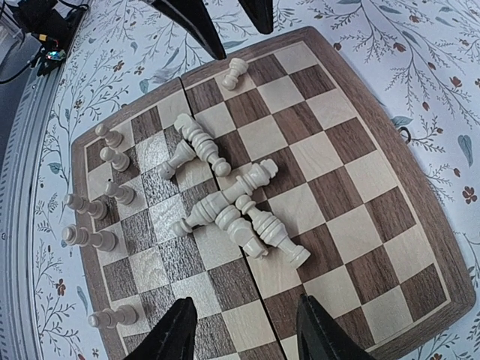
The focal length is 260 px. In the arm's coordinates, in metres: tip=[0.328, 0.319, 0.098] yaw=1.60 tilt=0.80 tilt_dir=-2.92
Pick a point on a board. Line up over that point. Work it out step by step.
Board: pixel (352, 198)
Spot straight below the gripper: (263, 292)
Gap right in the picture ≈ 0.064 m
Gap up in the picture ≈ 0.058 m
Picture right, in the arm's axes = (cos(yaw), sin(yaw)) = (cos(1.60), sin(1.60)) = (-0.029, 1.000)
Picture up, in the arm's axes = (-sin(yaw), cos(yaw)) = (-1.000, -0.029)
Move = gap right × picture right + gap up × picture up = 0.064 × (-0.029, 1.000) + 0.058 × (-1.000, -0.029) = (-0.060, 0.062) m
Goal = tip + move = (0.328, 0.319) + (-0.060, 0.062) = (0.268, 0.381) m
Length of the move = √((-0.060)² + 0.062²) = 0.086 m
Lined up to begin with (within 0.02 m)? 0.086 ≥ 0.02, so no
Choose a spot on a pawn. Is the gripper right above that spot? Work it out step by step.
Pawn: pixel (121, 161)
Spot straight below the gripper: (263, 292)
Gap right in the picture ≈ -0.115 m
Gap up in the picture ≈ 0.101 m
Picture right, in the arm's axes = (cos(yaw), sin(yaw)) = (cos(1.60), sin(1.60)) = (-0.029, 1.000)
Picture up, in the arm's axes = (-sin(yaw), cos(yaw)) = (-1.000, -0.029)
Move = gap right × picture right + gap up × picture up = -0.115 × (-0.029, 1.000) + 0.101 × (-1.000, -0.029) = (-0.098, -0.118) m
Goal = tip + move = (0.328, 0.319) + (-0.098, -0.118) = (0.230, 0.201) m
Length of the move = √((-0.098)² + (-0.118)²) = 0.153 m
Lined up (within 0.02 m)? 0.153 ≥ 0.02, so no
